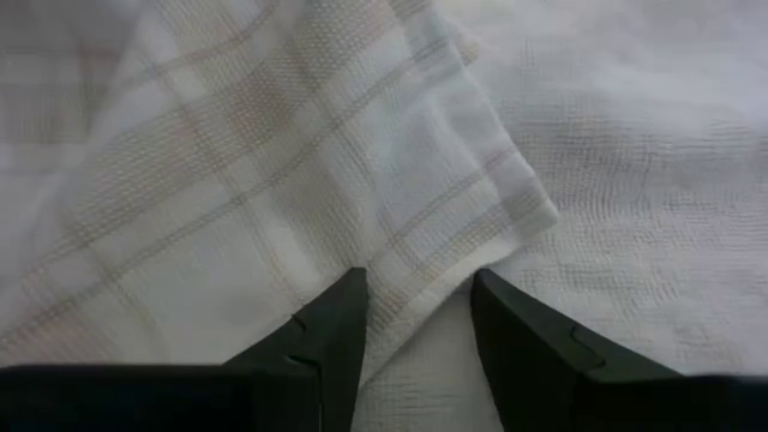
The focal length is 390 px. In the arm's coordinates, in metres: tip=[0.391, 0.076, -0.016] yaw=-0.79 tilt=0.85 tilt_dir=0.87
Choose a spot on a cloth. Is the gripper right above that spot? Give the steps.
Cloth: at (257, 144)
Where the gripper would land: (423, 283)
Offset right in the picture ~ -0.051 m
Offset up in the picture ~ 0.045 m
Picture right, in the arm's axes = (cos(yaw), sin(yaw)) = (cos(-0.79), sin(-0.79)) = (0.704, -0.710)
Picture up, in the arm's axes = (-sin(yaw), cos(yaw)) = (0.710, 0.704)
Move = offset right * picture right + offset up * picture up = -0.051 * (0.704, -0.710) + 0.045 * (0.710, 0.704) = (-0.004, 0.068) m
New position = tip + move = (0.391, 0.076) + (-0.004, 0.068) = (0.387, 0.144) m
Length of the move = sqrt((-0.004)**2 + 0.068**2) = 0.068 m
Lined up (within 0.02 m)? 0.068 >= 0.02, so no
